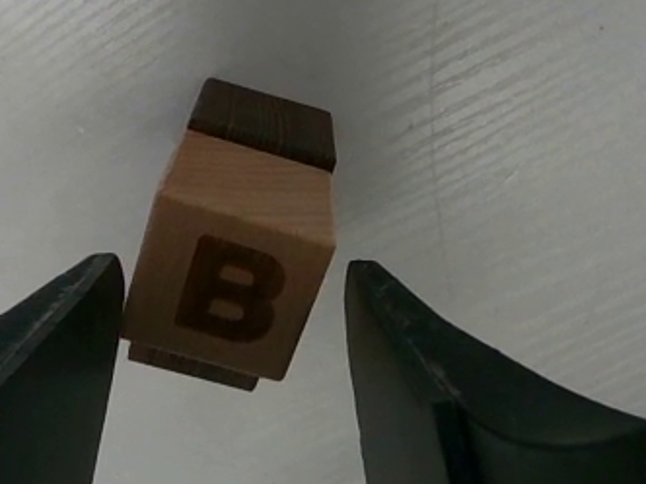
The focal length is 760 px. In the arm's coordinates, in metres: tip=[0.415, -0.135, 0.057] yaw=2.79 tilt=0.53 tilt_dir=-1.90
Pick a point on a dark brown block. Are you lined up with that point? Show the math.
Dark brown block: at (283, 127)
Where the gripper would land: (232, 272)
Error right in the image ~ 0.010 m
Error up in the image ~ 0.025 m
Image right, in the arm's axes = (cos(yaw), sin(yaw)) = (cos(2.79), sin(2.79)) = (-0.939, 0.344)
Image up, in the arm's axes = (-sin(yaw), cos(yaw)) = (-0.344, -0.939)
Move = error right * image right + error up * image up = 0.010 * (-0.939, 0.344) + 0.025 * (-0.344, -0.939) = (-0.018, -0.020) m
Goal = tip + move = (0.415, -0.135) + (-0.018, -0.020) = (0.397, -0.155) m
Distance to move = sqrt((-0.018)**2 + (-0.020)**2) = 0.027 m
Lined up (within 0.02 m)? 0.027 >= 0.02, so no
